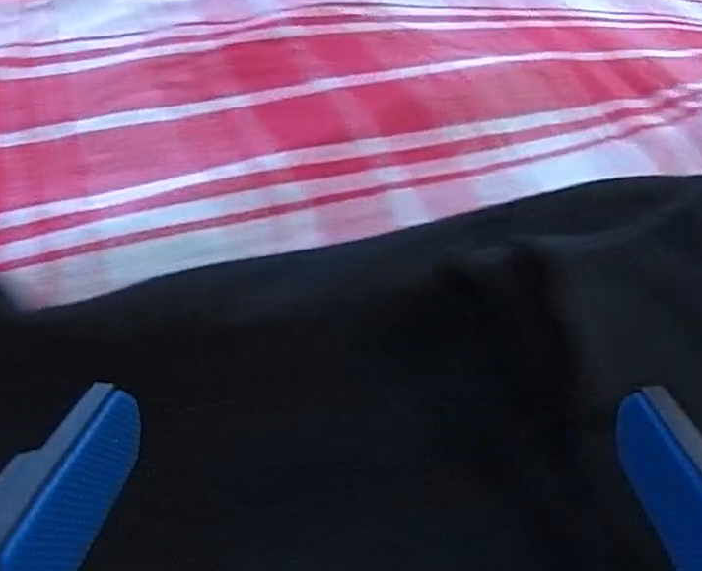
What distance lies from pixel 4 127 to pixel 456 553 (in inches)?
7.85

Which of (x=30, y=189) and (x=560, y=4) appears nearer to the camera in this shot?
(x=30, y=189)

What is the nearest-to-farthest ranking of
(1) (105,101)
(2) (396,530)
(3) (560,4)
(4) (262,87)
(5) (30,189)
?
(2) (396,530)
(5) (30,189)
(1) (105,101)
(4) (262,87)
(3) (560,4)

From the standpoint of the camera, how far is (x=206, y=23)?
252 mm

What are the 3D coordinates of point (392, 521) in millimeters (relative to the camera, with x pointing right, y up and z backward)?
(10, -59, -142)

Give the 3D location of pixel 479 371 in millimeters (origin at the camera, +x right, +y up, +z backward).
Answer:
(36, -25, -167)

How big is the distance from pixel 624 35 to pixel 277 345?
1.074 feet

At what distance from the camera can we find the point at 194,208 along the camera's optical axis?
0.614 ft

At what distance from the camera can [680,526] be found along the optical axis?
80 mm

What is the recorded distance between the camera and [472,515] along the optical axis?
0.147m

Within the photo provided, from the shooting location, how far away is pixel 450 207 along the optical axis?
0.216 m

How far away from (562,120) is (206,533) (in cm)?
23.1

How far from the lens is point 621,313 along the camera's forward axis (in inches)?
7.48

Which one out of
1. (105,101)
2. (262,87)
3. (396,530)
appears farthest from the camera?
(262,87)

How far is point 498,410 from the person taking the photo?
0.537 ft

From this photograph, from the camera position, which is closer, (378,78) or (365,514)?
(365,514)

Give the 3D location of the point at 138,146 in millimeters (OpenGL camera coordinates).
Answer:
(-74, 47, -197)

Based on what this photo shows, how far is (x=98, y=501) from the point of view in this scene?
0.093 meters

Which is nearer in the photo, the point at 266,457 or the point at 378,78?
the point at 266,457

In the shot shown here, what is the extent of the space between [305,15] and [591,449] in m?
0.228

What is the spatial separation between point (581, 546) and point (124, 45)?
0.817 ft

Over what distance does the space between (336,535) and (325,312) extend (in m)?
0.059

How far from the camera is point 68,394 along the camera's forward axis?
5.16 inches
